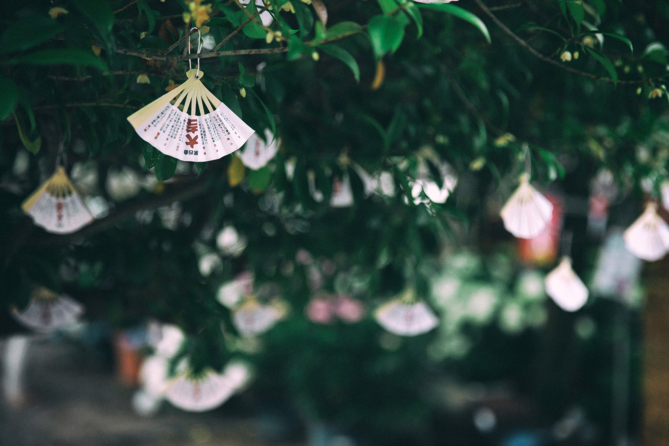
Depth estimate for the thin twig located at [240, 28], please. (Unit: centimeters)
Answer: Approximately 50.6 cm.
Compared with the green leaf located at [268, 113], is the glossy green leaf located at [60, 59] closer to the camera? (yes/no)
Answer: yes
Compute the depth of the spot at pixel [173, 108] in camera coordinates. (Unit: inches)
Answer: About 20.2 in from the camera.
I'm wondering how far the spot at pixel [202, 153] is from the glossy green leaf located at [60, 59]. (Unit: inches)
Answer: 5.2 in
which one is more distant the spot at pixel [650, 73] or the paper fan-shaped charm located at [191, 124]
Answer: The more distant is the spot at pixel [650, 73].
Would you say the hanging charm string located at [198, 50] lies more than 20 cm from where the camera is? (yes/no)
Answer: yes
